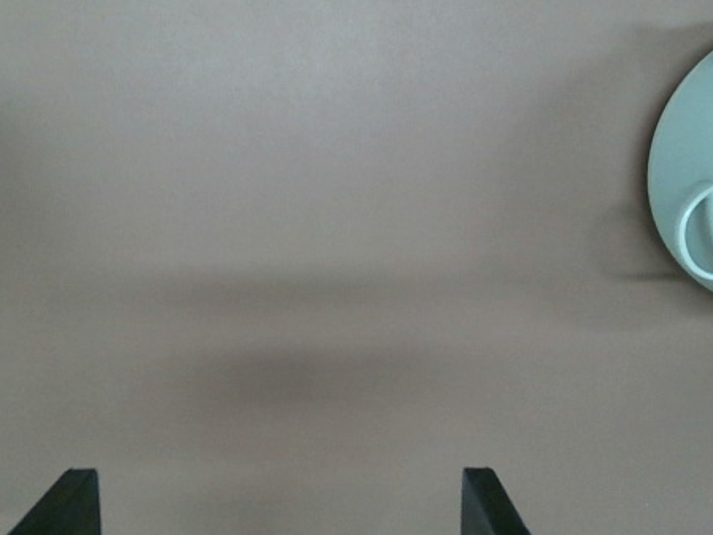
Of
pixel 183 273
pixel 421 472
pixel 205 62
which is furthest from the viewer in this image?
pixel 421 472

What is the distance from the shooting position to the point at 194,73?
52.0cm

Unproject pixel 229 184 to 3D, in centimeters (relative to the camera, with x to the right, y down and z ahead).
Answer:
(-11.3, -7.4, 54.1)

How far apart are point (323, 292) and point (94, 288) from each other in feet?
0.69

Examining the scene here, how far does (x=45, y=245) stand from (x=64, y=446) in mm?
198

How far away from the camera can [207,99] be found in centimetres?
52.5

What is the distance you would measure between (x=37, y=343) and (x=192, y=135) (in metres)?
0.24

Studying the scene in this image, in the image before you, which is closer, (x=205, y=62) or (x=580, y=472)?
(x=205, y=62)

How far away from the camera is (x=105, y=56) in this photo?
512 mm

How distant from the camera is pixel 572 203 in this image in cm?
56.6

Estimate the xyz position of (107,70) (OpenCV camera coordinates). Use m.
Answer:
(-0.216, -0.170, 0.514)

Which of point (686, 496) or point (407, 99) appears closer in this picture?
point (407, 99)

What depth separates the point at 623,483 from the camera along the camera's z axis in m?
0.63

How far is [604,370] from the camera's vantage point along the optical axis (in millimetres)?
601

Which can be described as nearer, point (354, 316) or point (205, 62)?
point (205, 62)

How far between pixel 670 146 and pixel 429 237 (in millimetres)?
210

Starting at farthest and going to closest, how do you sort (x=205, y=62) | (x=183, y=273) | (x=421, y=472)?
(x=421, y=472)
(x=183, y=273)
(x=205, y=62)

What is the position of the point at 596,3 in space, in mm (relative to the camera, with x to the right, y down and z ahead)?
(205, -226, 530)

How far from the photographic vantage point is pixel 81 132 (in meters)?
0.52

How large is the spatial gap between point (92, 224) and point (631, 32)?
0.50 meters

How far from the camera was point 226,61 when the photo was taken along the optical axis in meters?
0.52

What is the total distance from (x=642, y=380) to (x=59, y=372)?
0.56 metres

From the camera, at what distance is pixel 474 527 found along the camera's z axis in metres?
0.15
